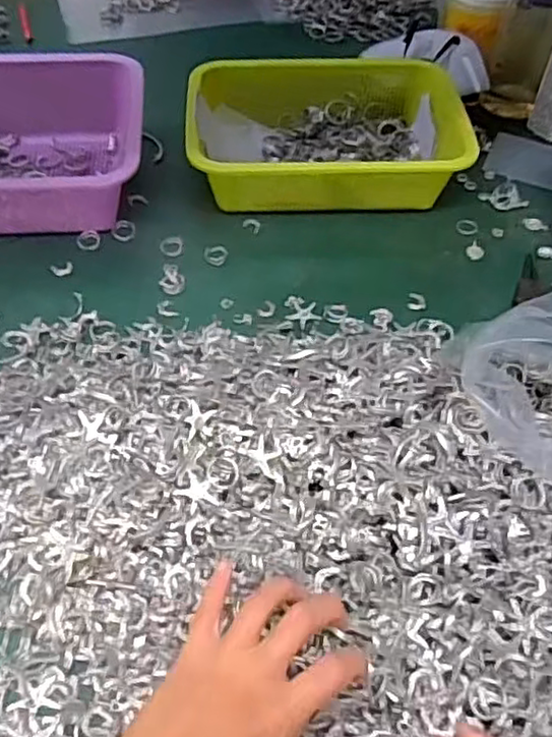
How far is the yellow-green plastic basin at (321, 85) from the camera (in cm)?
69.3
